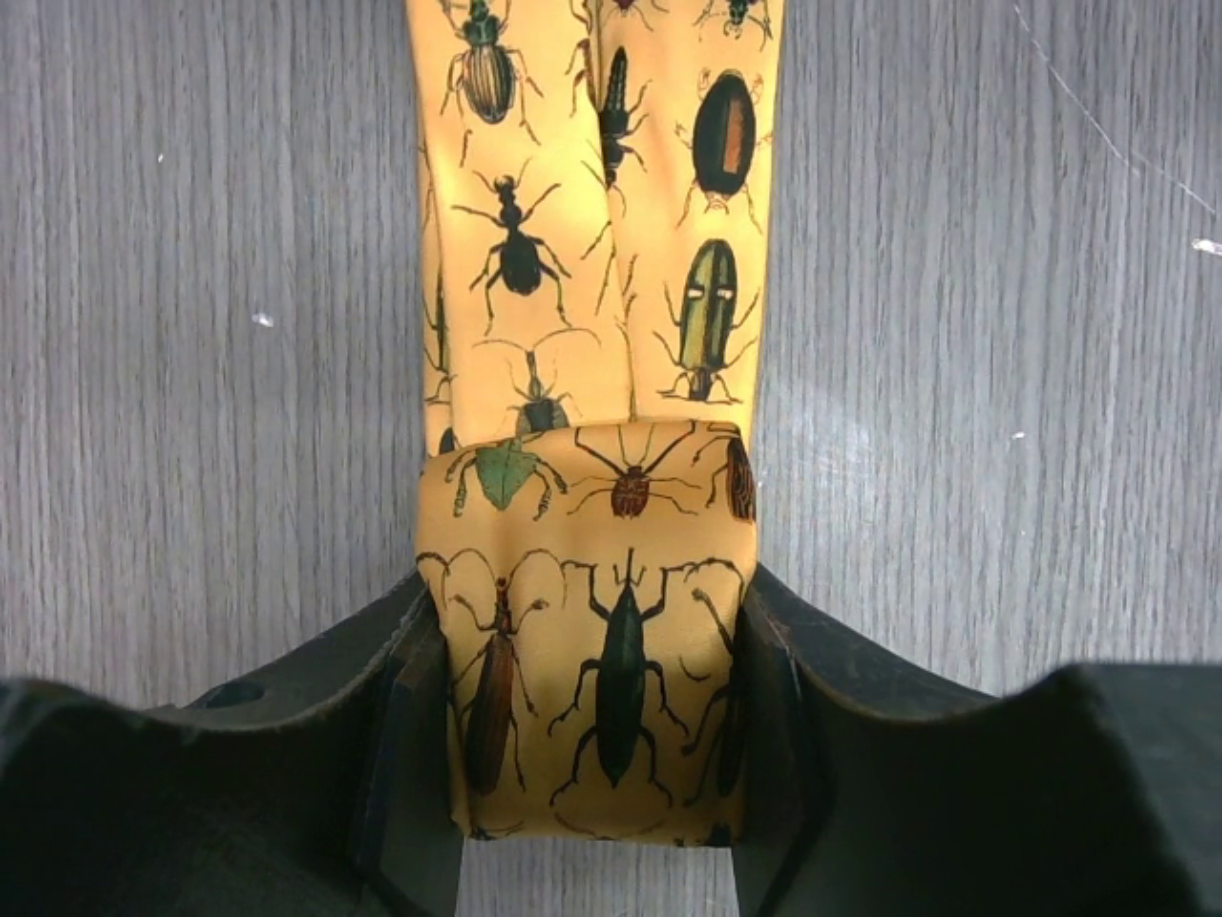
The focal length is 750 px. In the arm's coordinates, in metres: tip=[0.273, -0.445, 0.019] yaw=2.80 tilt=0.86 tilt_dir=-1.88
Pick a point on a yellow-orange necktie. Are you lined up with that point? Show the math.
Yellow-orange necktie: at (596, 153)
Spot straight below the gripper: (596, 554)
Gap right in the image ≈ 0.001 m
Gap up in the image ≈ 0.076 m
Image right, in the arm's axes = (cos(yaw), sin(yaw)) = (cos(2.80), sin(2.80)) = (-0.942, 0.335)
Image up, in the arm's axes = (-sin(yaw), cos(yaw)) = (-0.335, -0.942)
Move = gap right × image right + gap up × image up = 0.001 × (-0.942, 0.335) + 0.076 × (-0.335, -0.942) = (-0.026, -0.071) m
New position = tip + move = (0.273, -0.445) + (-0.026, -0.071) = (0.247, -0.516) m
Distance to move = √((-0.026)² + (-0.071)²) = 0.076 m
Lined up (within 0.02 m)? 0.076 ≥ 0.02, so no
